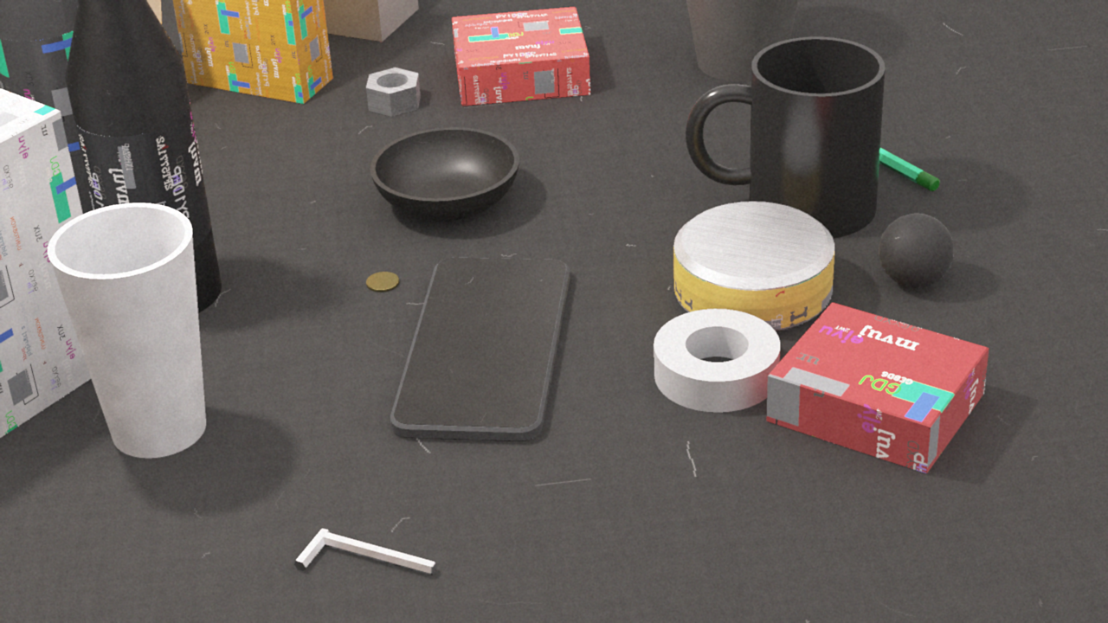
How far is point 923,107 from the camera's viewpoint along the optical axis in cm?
116.7

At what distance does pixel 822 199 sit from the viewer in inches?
40.46

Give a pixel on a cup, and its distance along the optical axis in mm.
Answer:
[136, 322], 851 mm

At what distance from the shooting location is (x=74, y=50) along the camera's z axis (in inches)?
36.62

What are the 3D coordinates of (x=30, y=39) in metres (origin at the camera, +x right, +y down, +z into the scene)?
(-0.294, -0.153, 1.037)

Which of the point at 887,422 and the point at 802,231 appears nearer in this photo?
the point at 887,422

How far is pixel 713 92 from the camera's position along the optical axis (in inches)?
40.58

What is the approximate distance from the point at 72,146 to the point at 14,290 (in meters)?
0.199

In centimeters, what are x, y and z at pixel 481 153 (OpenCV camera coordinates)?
(-4.4, -9.5, 111.2)

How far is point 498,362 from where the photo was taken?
0.943 metres

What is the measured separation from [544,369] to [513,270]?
9.5 centimetres

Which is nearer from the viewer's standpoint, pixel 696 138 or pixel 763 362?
pixel 763 362

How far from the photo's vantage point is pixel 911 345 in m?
0.904

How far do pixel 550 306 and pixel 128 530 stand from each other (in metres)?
0.255

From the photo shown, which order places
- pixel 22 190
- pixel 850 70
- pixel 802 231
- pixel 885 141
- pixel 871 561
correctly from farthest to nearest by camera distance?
pixel 885 141 > pixel 850 70 > pixel 802 231 > pixel 22 190 > pixel 871 561

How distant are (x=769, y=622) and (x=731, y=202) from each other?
35.2 centimetres

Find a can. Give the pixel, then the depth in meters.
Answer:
(755,263), 0.961 meters

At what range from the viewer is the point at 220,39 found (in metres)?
1.208

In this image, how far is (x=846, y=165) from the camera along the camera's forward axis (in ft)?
3.341
